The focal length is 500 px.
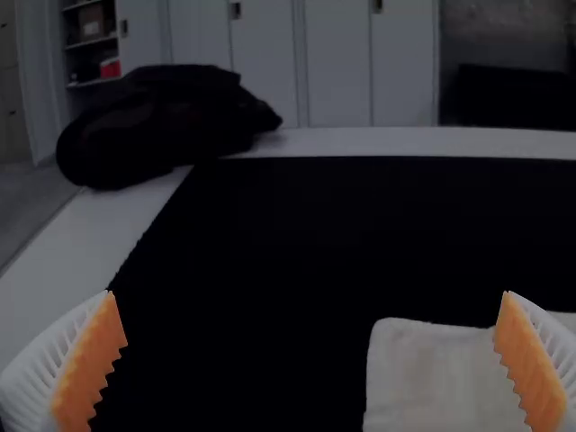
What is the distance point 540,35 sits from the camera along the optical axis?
3.397 metres

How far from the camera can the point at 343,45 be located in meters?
3.200

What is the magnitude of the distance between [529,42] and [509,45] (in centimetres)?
18.9

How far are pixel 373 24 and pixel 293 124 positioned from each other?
0.934 metres

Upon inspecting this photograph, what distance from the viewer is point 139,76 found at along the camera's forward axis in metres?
0.939

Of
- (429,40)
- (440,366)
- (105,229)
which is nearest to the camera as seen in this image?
(440,366)

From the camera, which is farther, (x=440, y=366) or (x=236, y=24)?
(x=236, y=24)

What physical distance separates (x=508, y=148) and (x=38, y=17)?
349.8 cm

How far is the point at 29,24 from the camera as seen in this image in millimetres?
2826

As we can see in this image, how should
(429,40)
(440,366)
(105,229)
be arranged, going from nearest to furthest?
(440,366) → (105,229) → (429,40)

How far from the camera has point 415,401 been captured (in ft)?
1.144

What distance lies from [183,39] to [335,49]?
3.588 feet

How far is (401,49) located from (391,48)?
0.069 meters

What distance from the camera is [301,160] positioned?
34.17 inches

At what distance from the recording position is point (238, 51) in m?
3.262

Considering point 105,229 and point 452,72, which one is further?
point 452,72

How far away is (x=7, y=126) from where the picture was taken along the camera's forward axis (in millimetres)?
3384

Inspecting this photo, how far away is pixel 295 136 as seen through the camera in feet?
3.410

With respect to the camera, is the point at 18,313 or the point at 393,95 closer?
the point at 18,313

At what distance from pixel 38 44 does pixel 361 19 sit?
96.12 inches

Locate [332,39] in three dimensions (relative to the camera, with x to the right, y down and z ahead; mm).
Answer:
(125, -1267, 3180)

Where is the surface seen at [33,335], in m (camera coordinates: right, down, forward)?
(-0.308, 0.121, 0.448)

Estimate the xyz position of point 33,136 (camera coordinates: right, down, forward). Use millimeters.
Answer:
(-2141, -676, 3150)
